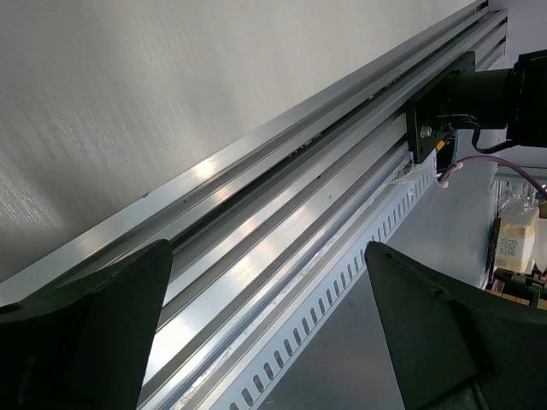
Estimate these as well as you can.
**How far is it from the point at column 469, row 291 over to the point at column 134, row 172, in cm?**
The distance is about 13.3 cm.

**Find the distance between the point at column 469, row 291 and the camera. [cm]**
Its depth is about 9.0 cm.

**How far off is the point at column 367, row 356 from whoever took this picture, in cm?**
Depth: 35.1 cm.

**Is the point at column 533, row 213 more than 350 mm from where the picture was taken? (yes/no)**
Yes

